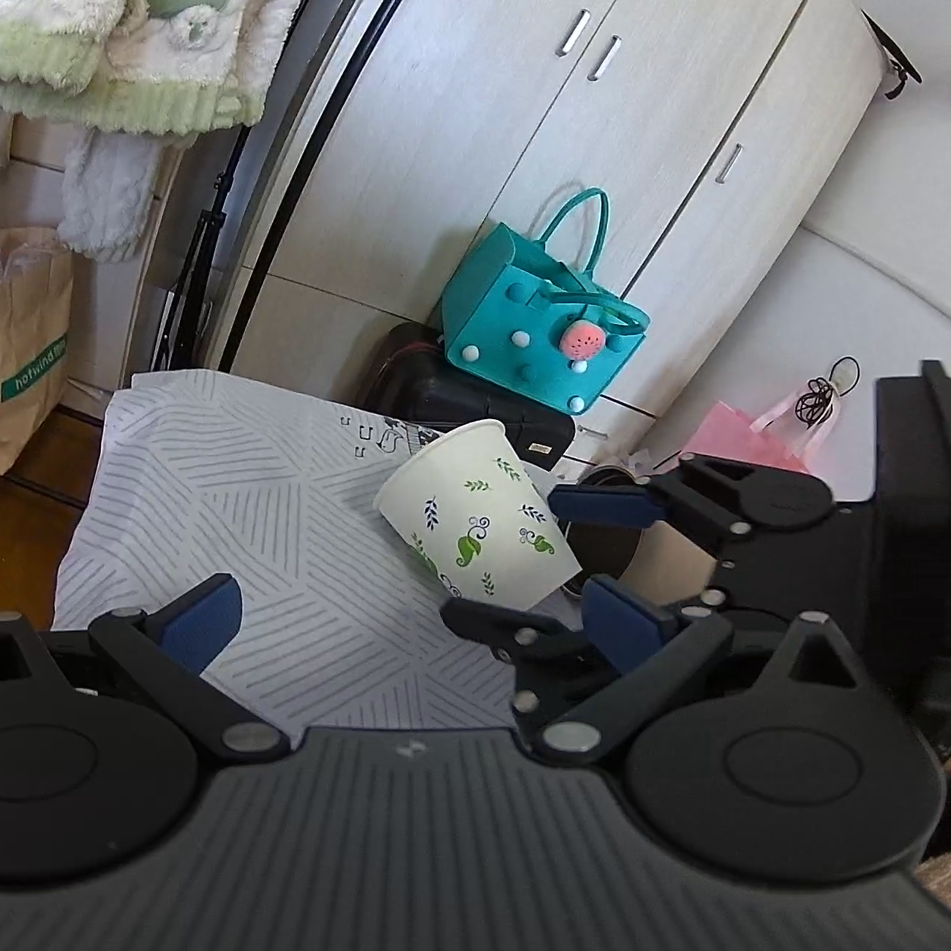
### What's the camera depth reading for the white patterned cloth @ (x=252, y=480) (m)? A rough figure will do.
0.24 metres

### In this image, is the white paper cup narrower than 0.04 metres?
no

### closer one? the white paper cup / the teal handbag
the white paper cup

